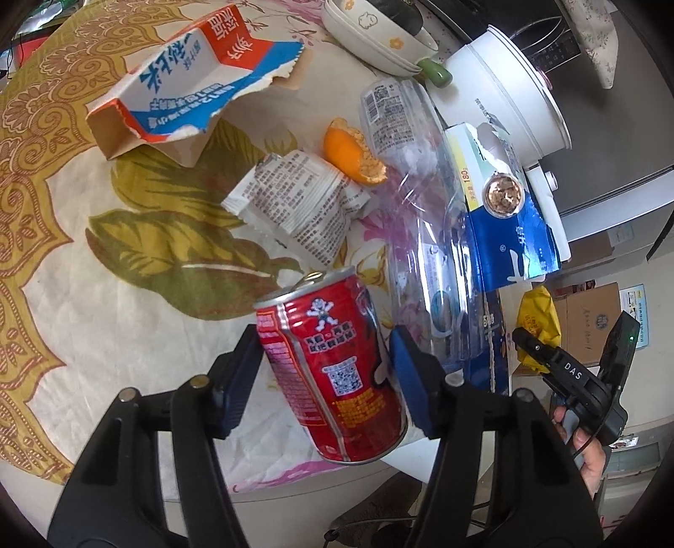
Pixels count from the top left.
red can position in the image: x=333, y=371
foreground pick, the point at x=319, y=197 vs the point at x=413, y=84: The point at x=319, y=197.
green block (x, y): Green block not visible.
